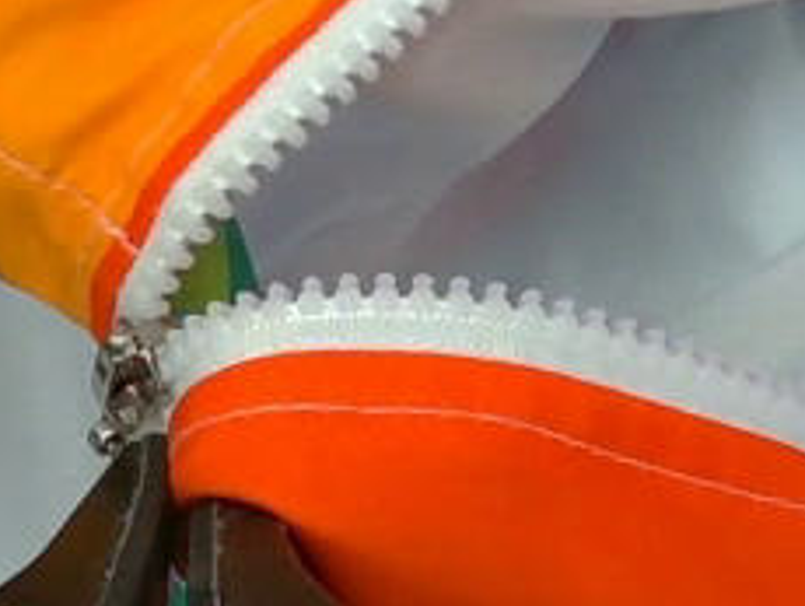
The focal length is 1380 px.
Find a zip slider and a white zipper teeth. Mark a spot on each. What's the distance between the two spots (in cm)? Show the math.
Zip slider: pixel (131, 390), depth ≈ 14.5 cm
White zipper teeth: pixel (474, 320), depth ≈ 12.9 cm
Gap in the image plane ≈ 3.4 cm
Depth gap = 14.5 − 12.9 = 1.6 cm
Total distance = √(gap in the image plane² + depth gap²) = √(3.4² + 1.6²) = 3.8 cm
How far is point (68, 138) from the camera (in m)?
0.149
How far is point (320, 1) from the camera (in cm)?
14.3
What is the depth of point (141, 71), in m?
0.147
